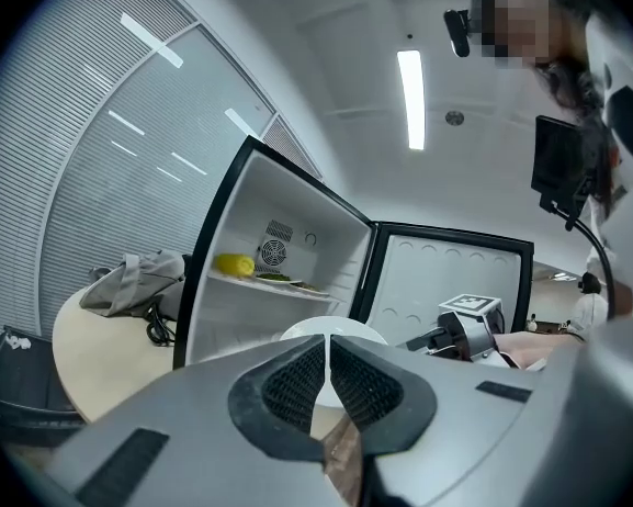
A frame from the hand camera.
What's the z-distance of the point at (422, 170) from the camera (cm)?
Around 249.0 cm.
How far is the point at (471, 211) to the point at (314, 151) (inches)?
I get 100.9 in.
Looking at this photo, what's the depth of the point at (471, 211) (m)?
I'd say 1.958 m.
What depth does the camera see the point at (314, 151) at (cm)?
Looks like 201.7 cm.
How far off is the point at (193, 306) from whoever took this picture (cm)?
It's roughly 23.1 cm from the lens.
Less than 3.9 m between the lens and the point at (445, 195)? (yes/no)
Yes
